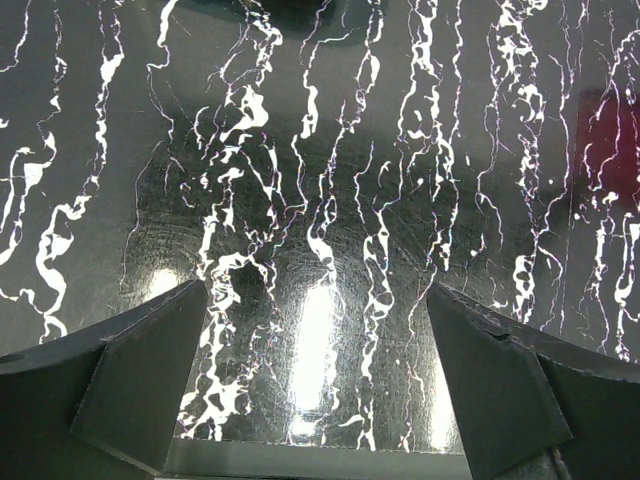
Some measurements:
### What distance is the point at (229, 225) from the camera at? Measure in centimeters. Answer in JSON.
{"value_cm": 34}

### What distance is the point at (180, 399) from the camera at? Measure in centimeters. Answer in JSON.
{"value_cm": 13}

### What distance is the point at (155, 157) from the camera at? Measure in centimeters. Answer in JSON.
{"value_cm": 33}

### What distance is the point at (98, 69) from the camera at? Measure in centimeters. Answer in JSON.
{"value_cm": 33}

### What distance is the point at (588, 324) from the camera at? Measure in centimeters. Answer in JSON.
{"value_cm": 42}

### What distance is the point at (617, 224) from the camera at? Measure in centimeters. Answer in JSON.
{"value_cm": 43}

